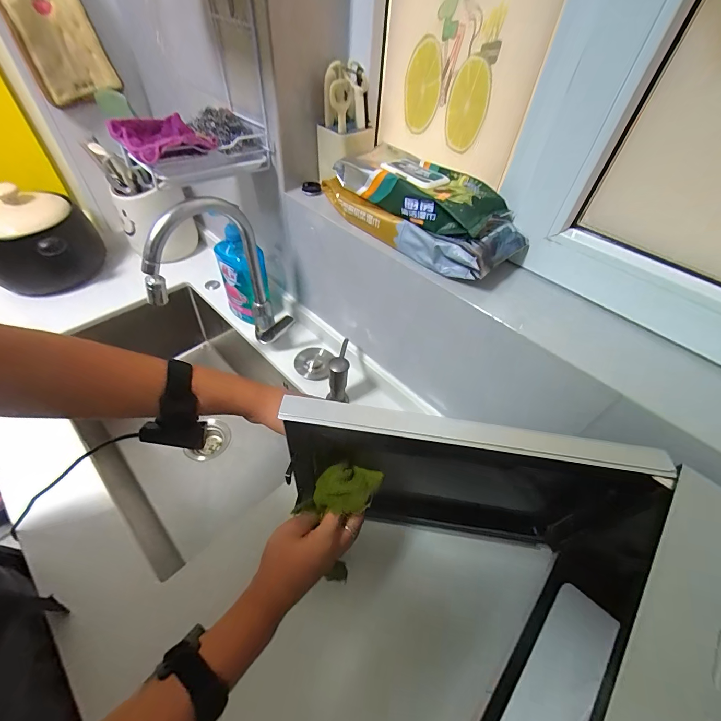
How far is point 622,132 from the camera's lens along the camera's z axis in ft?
1.29

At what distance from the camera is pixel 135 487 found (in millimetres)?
755

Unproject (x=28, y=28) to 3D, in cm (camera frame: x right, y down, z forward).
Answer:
(-61.4, -61.5, 64.2)

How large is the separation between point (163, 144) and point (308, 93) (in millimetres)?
263

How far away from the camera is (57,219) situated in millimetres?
824

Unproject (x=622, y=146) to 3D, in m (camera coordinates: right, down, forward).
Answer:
(0.290, -0.237, 0.389)

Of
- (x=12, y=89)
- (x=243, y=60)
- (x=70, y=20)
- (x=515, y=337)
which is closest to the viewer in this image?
(x=515, y=337)

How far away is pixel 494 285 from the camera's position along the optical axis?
0.50 metres

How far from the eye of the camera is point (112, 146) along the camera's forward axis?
0.76 metres

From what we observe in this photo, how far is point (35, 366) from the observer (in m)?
0.33

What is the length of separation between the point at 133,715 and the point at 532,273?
63.3 cm

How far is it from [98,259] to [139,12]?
52.5 centimetres

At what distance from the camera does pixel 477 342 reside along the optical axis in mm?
518

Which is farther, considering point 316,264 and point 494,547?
point 316,264

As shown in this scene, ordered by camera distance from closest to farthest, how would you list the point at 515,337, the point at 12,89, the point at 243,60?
the point at 515,337 < the point at 243,60 < the point at 12,89

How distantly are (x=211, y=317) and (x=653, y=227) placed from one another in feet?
3.21

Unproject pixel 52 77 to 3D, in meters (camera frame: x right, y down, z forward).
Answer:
(-0.613, -0.565, 0.693)

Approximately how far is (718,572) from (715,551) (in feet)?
0.07

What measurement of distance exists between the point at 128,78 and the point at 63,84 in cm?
14.7

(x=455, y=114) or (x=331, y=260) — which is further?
(x=331, y=260)

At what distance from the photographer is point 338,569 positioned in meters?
0.46

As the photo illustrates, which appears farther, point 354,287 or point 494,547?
point 354,287

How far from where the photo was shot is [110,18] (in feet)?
2.36
